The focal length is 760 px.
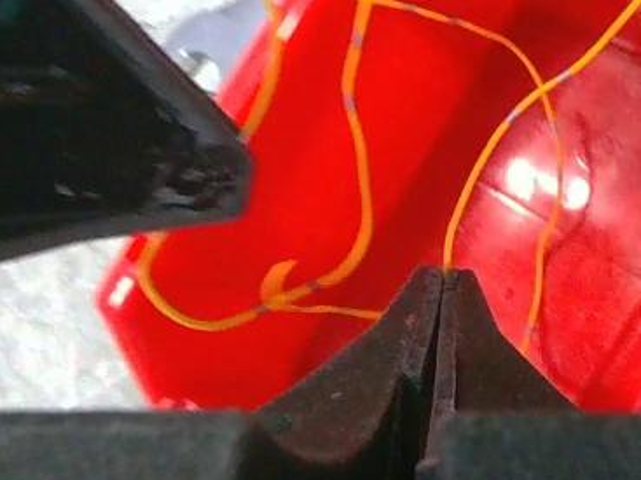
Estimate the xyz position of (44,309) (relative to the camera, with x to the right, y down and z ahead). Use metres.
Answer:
(-0.105, 0.027, 0.326)

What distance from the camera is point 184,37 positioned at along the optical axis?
301 millimetres

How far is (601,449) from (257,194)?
0.17 meters

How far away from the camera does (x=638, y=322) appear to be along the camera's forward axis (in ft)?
0.41

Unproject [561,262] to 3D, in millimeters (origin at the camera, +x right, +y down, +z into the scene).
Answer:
(69, 7, 210)

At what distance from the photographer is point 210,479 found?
0.03 meters

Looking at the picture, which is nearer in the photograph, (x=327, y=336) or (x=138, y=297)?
(x=138, y=297)

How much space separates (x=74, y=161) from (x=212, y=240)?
8.3 cm

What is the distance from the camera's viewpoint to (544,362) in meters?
0.21

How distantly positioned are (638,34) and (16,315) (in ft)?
0.86

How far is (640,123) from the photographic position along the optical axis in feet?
0.66

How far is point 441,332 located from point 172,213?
0.159 ft

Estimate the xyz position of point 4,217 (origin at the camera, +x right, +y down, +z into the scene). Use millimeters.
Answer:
(-42, -3, 114)

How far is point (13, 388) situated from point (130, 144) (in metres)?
0.24

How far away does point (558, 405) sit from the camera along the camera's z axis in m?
0.08

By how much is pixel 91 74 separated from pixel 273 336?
0.13 meters

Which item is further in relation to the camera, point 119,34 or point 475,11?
point 475,11

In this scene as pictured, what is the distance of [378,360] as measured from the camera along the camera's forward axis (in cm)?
9.8

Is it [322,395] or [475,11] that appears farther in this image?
[475,11]

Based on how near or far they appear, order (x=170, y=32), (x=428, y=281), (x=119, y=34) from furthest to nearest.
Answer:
1. (x=170, y=32)
2. (x=428, y=281)
3. (x=119, y=34)

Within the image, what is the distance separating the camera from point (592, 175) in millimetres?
208

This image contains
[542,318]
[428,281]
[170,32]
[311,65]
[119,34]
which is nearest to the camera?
[119,34]

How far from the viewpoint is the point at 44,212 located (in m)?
0.12
